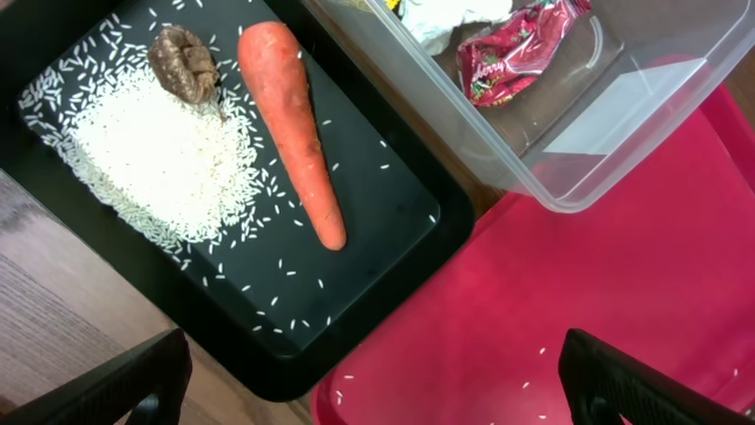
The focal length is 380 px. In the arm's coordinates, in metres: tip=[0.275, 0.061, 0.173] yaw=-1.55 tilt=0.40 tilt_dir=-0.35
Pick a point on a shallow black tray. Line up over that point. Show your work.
Shallow black tray: at (395, 230)
Spot straight below the gripper: (336, 240)
Offset right in the image ≈ 0.044 m
Offset up in the image ≈ 0.005 m
Image right, in the arm's axes = (cos(yaw), sin(yaw)) = (cos(-1.55), sin(-1.55)) = (0.021, -1.000)
Image up, in the arm's axes = (-sin(yaw), cos(yaw)) = (1.000, 0.021)
Move = offset right × image right + offset up × image up = 0.044 × (0.021, -1.000) + 0.005 × (1.000, 0.021) = (0.006, -0.044) m
Goal = tip + move = (0.275, 0.061) + (0.006, -0.044) = (0.281, 0.017) m
Distance to move = √(0.006² + (-0.044)²) = 0.044 m
Already lined up (within 0.02 m)? 0.044 ≥ 0.02, so no
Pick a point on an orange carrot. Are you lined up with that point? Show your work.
Orange carrot: at (295, 130)
Spot straight below the gripper: (336, 240)
Offset right in the image ≈ -0.027 m
Offset up in the image ≈ 0.073 m
Image right, in the arm's axes = (cos(yaw), sin(yaw)) = (cos(-1.55), sin(-1.55)) = (0.021, -1.000)
Image up, in the arm's axes = (-sin(yaw), cos(yaw)) = (1.000, 0.021)
Move = offset right × image right + offset up × image up = -0.027 × (0.021, -1.000) + 0.073 × (1.000, 0.021) = (0.072, 0.029) m
Goal = tip + move = (0.275, 0.061) + (0.072, 0.029) = (0.347, 0.090) m
Distance to move = √(0.072² + 0.029²) = 0.078 m
Lined up (within 0.02 m)? 0.078 ≥ 0.02, so no
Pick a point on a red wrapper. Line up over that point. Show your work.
Red wrapper: at (512, 53)
Spot straight below the gripper: (336, 240)
Offset right in the image ≈ 0.124 m
Offset up in the image ≈ 0.134 m
Image right, in the arm's axes = (cos(yaw), sin(yaw)) = (cos(-1.55), sin(-1.55)) = (0.021, -1.000)
Image up, in the arm's axes = (-sin(yaw), cos(yaw)) = (1.000, 0.021)
Move = offset right × image right + offset up × image up = 0.124 × (0.021, -1.000) + 0.134 × (1.000, 0.021) = (0.137, -0.121) m
Goal = tip + move = (0.275, 0.061) + (0.137, -0.121) = (0.412, -0.060) m
Distance to move = √(0.137² + (-0.121)²) = 0.183 m
Already lined up (within 0.02 m)? 0.183 ≥ 0.02, so no
